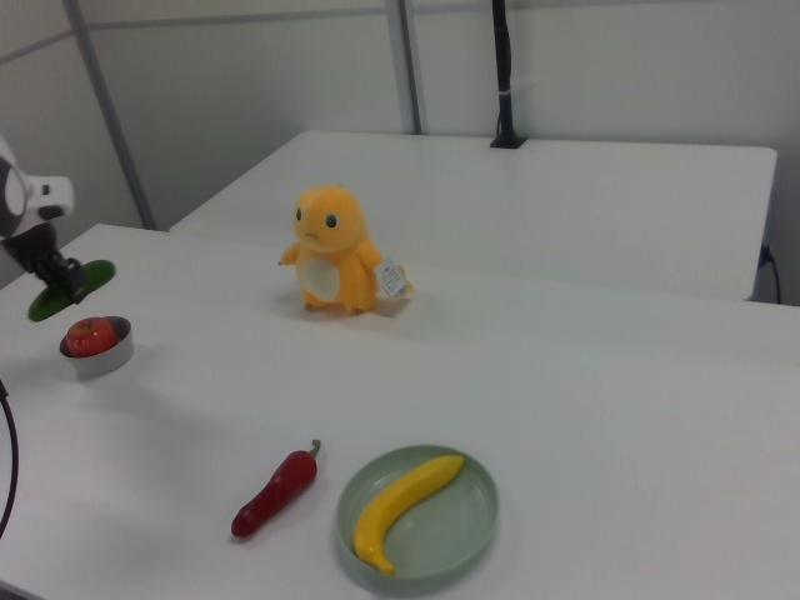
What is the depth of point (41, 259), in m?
1.144
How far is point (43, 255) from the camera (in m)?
1.122
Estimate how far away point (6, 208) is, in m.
0.949
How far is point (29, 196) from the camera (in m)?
1.060
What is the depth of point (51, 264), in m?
1.140
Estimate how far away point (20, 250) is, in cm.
110.0
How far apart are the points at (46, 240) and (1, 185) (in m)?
0.181
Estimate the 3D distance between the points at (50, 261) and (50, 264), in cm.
0.8
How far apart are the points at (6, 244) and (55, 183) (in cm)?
11.3
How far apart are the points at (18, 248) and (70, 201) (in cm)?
10.4
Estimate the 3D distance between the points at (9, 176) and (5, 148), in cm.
7.2
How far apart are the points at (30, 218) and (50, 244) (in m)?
0.069
